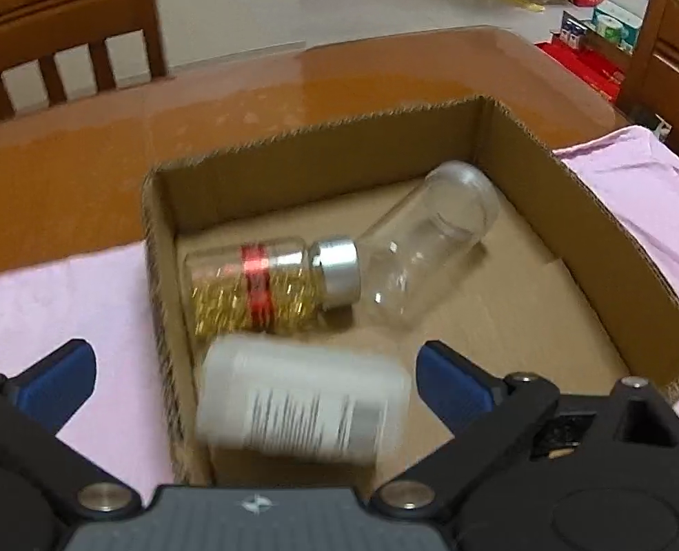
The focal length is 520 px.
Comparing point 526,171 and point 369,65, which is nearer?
point 526,171

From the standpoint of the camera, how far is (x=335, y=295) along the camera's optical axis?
281mm

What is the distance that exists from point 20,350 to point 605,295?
14.67 inches

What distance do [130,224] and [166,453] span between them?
0.187 metres

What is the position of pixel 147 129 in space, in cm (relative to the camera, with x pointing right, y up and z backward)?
(-18.0, 13.8, -44.8)

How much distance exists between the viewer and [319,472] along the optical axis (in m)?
0.241

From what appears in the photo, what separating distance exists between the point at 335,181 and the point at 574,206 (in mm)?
168

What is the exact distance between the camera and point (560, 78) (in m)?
0.537

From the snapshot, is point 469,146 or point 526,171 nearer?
point 526,171

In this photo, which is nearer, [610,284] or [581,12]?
[610,284]

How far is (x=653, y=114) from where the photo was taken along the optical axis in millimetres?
545

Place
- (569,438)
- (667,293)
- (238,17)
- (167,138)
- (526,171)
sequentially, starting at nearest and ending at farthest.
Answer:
(569,438), (667,293), (526,171), (167,138), (238,17)

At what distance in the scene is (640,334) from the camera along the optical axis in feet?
0.859

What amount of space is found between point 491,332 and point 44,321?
0.286m

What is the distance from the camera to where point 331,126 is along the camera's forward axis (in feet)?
1.082

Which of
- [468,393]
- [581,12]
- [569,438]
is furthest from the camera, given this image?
[581,12]

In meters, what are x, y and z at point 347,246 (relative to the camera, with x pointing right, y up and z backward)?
(0.004, 0.016, -0.280)

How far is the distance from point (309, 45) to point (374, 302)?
2167mm

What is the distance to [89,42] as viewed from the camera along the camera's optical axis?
63.8 cm

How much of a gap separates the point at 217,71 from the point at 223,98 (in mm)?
61

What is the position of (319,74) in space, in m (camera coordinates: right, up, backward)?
(-0.017, 0.212, -0.517)

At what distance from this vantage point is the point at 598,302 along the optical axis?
29.7 centimetres

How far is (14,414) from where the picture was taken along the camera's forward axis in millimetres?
74
